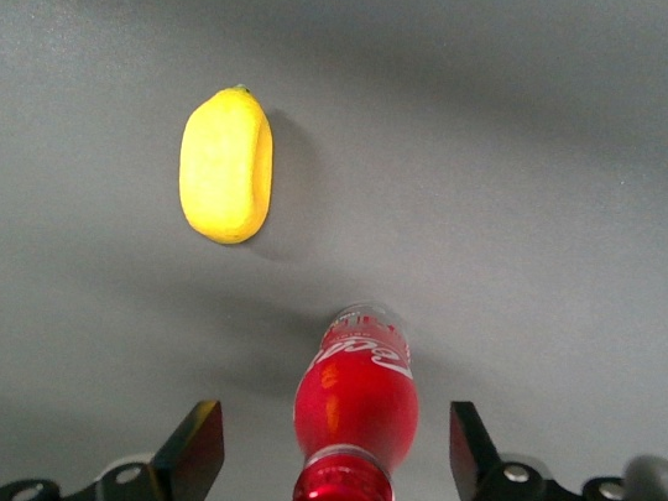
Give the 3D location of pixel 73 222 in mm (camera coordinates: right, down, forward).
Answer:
(-164, -18, 307)

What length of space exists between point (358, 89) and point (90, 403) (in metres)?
0.263

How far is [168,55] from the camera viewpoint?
296 mm

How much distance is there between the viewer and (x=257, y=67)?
0.959 feet

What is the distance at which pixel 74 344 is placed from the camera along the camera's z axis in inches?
12.31

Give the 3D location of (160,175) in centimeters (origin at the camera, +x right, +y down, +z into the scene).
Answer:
(-10.7, -4.7, 30.1)

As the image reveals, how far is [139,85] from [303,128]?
105 millimetres

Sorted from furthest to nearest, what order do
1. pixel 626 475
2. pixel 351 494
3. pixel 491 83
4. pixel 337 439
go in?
pixel 491 83 > pixel 337 439 > pixel 351 494 > pixel 626 475

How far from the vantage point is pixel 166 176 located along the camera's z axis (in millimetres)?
301

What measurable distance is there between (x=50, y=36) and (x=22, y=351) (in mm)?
200

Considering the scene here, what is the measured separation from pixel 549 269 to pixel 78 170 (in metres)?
0.300

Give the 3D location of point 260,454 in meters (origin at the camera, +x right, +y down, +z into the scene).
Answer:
(-0.047, 0.132, 0.308)

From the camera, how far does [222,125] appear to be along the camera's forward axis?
0.246 metres

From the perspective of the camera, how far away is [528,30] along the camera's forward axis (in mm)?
279

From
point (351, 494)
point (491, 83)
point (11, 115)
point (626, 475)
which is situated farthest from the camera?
point (11, 115)

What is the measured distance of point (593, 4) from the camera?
27.6 centimetres

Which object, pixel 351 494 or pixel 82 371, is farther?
pixel 82 371

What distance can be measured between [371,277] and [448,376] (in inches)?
3.12

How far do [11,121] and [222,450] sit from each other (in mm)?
271

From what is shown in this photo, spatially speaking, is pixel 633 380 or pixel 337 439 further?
pixel 633 380

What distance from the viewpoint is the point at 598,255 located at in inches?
11.21

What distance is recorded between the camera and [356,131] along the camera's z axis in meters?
0.290
